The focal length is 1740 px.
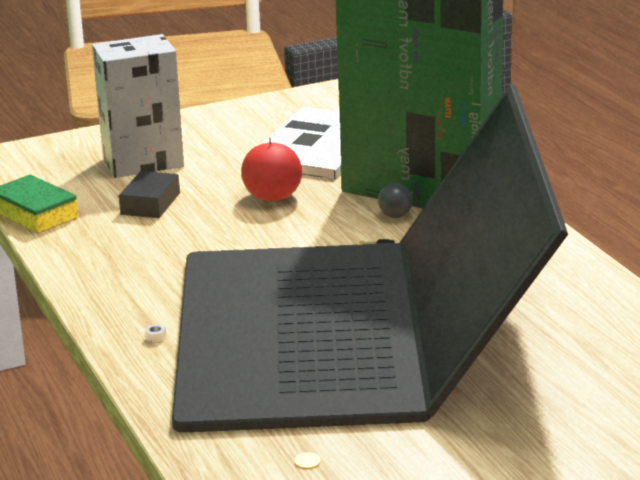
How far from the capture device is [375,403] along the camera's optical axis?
5.305 feet

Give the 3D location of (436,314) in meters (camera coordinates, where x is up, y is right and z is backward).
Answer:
(-0.073, 0.114, -1.700)

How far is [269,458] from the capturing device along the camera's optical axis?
61.49 inches

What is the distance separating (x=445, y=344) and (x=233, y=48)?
211.6cm

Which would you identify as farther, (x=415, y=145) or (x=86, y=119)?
(x=86, y=119)

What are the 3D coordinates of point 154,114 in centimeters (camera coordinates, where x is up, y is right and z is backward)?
(15.2, -20.0, -210.8)

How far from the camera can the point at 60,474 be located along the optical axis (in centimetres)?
307.6

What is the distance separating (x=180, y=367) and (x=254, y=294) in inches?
6.32

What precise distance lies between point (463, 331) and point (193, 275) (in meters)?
0.368

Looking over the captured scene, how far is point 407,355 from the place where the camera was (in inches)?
66.70

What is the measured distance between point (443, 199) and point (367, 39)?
8.99 inches

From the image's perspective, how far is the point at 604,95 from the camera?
4596mm

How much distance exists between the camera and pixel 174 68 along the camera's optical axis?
2.091 m

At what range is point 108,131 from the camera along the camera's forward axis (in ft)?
6.908

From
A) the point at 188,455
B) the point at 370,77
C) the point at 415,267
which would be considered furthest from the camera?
the point at 370,77

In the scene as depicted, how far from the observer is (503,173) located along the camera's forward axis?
1723mm

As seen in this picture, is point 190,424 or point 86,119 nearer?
point 190,424

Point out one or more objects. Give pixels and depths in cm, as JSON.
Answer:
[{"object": "box", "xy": [138, 105], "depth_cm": 209.6}, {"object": "sponge", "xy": [37, 203], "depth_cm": 199.8}]
